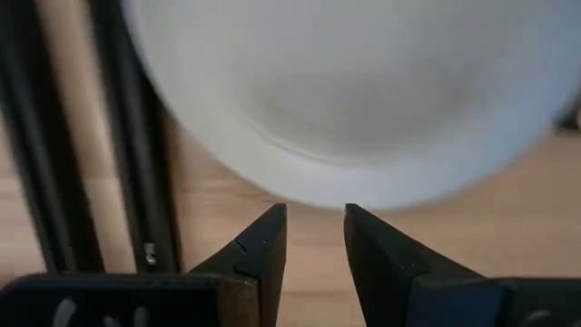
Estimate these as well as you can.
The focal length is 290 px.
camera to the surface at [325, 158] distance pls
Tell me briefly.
The scene depth at the surface at [325, 158] is 15.9 cm.

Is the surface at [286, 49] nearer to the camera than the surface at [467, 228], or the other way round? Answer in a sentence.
Comparing how far the surface at [467, 228] and the surface at [286, 49] are from the camera, the nearer is the surface at [286, 49].

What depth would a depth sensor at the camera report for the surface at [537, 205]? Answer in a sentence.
The estimated depth of the surface at [537, 205] from the camera is 16.6 cm.

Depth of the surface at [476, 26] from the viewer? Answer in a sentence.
Judging by eye, the surface at [476, 26] is 14.1 cm from the camera.

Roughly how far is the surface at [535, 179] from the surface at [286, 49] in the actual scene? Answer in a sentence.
The surface at [286, 49] lies at a distance from the surface at [535, 179] of about 15.4 cm.

